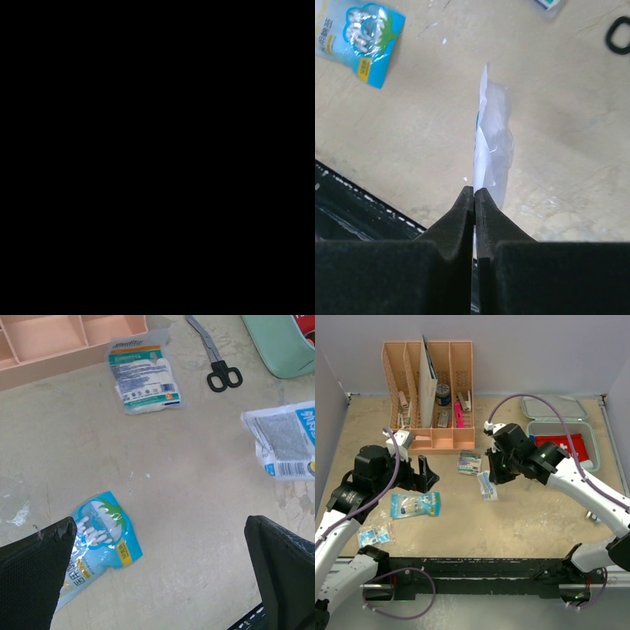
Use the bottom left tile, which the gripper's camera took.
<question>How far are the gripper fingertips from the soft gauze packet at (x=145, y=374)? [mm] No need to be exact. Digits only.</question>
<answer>291</answer>
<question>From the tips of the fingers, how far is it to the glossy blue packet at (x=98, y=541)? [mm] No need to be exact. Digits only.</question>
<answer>198</answer>
